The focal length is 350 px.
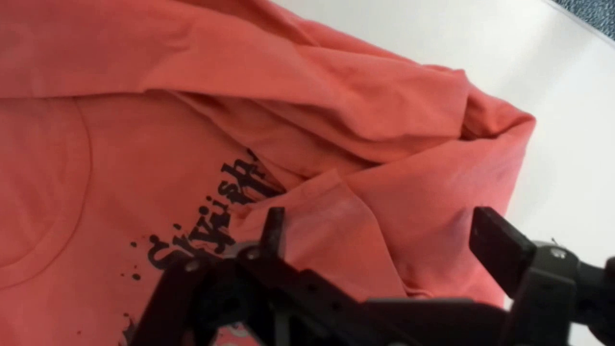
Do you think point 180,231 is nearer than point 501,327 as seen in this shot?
No

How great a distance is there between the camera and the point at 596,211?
0.636ft

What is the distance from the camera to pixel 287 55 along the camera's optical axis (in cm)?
15.8

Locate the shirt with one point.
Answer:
(134,125)

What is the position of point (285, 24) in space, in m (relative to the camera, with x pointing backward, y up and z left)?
(-0.167, 0.071, 0.011)

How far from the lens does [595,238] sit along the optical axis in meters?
0.198

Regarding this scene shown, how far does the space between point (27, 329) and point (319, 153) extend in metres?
0.207

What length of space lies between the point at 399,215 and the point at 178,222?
119 mm

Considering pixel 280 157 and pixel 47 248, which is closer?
pixel 280 157

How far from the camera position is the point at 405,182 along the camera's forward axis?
158 mm

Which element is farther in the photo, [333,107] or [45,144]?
[45,144]

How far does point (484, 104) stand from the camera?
16.1 centimetres

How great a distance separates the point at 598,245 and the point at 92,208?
0.285 meters

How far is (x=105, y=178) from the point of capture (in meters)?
0.194

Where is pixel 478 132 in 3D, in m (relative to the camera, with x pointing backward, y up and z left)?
(-0.166, 0.019, -0.080)

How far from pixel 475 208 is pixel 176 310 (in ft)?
0.421

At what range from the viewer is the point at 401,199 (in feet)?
0.528

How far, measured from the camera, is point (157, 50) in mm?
170
